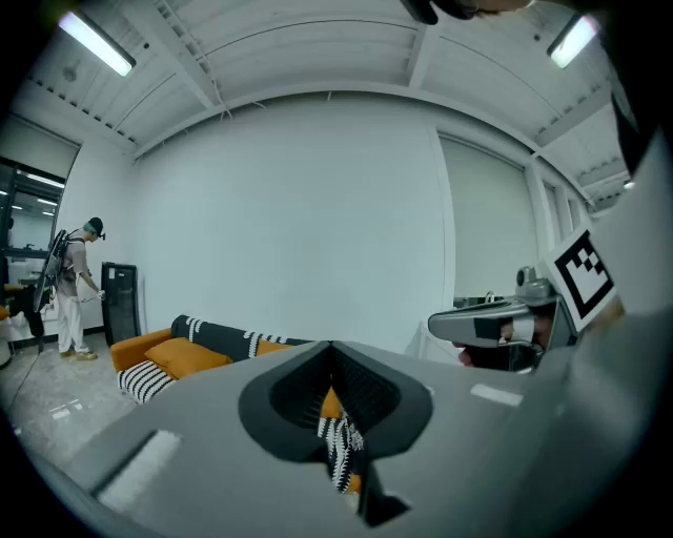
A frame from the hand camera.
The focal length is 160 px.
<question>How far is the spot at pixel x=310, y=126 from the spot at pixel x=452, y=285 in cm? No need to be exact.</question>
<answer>168 centimeters.</answer>
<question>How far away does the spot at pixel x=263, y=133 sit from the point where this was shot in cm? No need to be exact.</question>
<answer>109 centimeters.</answer>
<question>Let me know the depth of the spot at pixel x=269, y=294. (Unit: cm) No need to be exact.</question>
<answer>103 centimeters.</answer>
